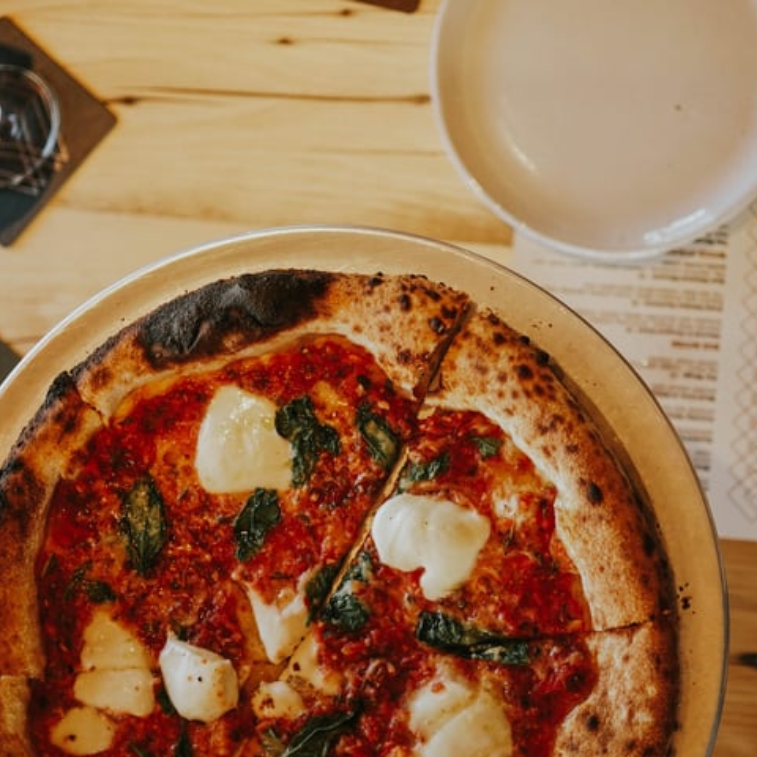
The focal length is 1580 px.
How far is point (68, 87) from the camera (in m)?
0.846
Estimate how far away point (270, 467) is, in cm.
74.5
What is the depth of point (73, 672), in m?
0.740
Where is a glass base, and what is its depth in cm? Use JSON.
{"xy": [11, 134], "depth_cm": 84.5}
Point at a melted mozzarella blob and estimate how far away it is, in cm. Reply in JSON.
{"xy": [456, 730], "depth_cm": 72.0}
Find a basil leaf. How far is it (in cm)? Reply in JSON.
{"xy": [469, 641], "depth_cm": 73.2}
